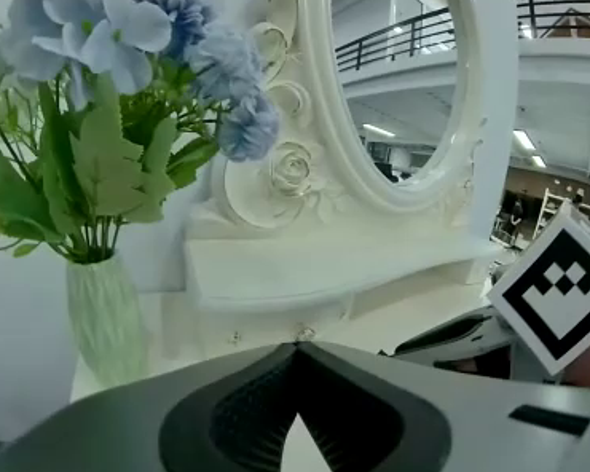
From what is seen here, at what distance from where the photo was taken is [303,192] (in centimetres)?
31.5

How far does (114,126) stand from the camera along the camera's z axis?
0.078m

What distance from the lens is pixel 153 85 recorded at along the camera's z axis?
8.6 centimetres

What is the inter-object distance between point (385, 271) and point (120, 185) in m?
0.273

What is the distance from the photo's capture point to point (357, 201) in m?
0.383

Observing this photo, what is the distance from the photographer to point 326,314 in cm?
25.1

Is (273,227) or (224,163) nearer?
(224,163)

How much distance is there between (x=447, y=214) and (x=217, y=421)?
0.639 meters

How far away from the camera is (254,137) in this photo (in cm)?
11.8

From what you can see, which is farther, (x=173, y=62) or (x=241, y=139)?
(x=241, y=139)

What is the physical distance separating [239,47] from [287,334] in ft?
0.754

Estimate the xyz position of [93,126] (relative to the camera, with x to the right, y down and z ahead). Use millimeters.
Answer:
(-80, -43, 73)

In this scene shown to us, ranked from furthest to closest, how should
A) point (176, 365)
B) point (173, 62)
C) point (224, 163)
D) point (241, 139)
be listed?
1. point (224, 163)
2. point (176, 365)
3. point (241, 139)
4. point (173, 62)

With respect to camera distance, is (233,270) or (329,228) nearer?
(233,270)

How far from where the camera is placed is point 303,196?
12.75 inches

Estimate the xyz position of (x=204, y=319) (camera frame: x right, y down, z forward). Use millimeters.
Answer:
(-78, 73, 195)

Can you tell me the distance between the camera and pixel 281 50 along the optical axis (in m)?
0.240

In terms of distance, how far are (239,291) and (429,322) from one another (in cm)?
31.0

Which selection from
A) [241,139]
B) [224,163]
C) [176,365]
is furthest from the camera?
[224,163]

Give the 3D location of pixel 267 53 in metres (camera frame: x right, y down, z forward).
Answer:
(-0.031, -0.214, 0.239)

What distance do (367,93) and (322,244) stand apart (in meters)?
4.853

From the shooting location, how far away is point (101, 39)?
0.182 ft

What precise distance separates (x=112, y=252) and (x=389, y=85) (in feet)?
15.716
